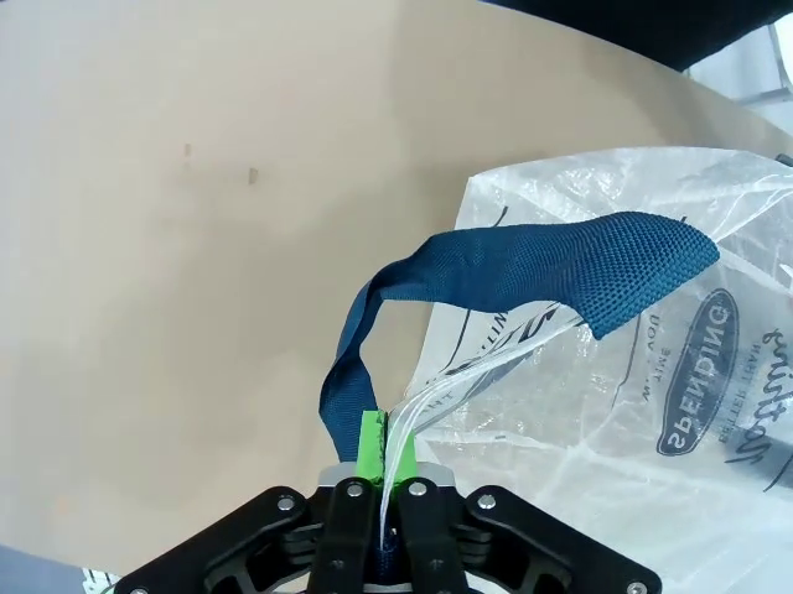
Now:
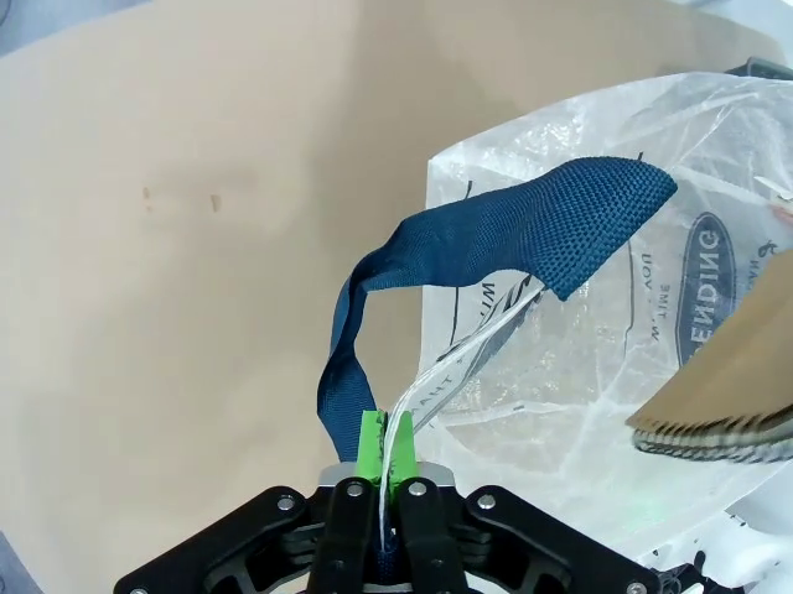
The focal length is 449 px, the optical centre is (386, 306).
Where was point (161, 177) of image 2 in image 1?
[206, 139]
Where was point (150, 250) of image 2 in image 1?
[177, 207]
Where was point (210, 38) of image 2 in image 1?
[284, 21]
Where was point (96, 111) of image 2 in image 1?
[158, 60]
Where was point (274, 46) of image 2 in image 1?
[344, 44]
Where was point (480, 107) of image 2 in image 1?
[523, 147]
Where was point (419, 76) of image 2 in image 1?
[473, 105]
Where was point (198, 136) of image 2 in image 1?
[252, 110]
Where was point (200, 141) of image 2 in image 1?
[252, 115]
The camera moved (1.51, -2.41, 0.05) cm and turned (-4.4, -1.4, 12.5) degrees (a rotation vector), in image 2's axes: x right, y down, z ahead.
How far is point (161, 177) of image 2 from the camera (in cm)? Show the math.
Same point in image 1: (206, 139)
Lens distortion: too large to triangulate
Estimated depth ~ 34.1 cm
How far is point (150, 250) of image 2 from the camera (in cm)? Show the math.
Same point in image 1: (177, 207)
Lens distortion: too large to triangulate
Estimated depth ~ 34.6 cm
